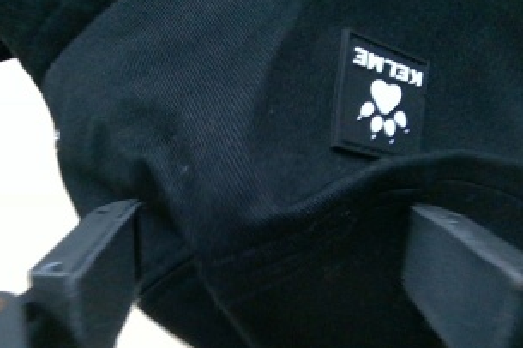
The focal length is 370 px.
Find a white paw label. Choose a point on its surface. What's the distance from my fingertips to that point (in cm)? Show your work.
Where the fingertips would meet: at (263, 215), depth ≈ 11.2 cm
White paw label: at (383, 76), depth ≈ 9.8 cm
Ahead = object depth - fingertip depth = 9.8 - 11.2 = -1.4 cm
Right of the fingertips ≈ 3.0 cm
Down from the fingertips ≈ -3.7 cm
Total distance = √(ahead² + right² + down²) = √((-1.4)² + 3.0² + (-3.7)²) = 5.0 cm
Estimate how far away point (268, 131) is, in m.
0.095
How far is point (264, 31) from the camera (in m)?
0.099
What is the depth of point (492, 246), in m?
0.071
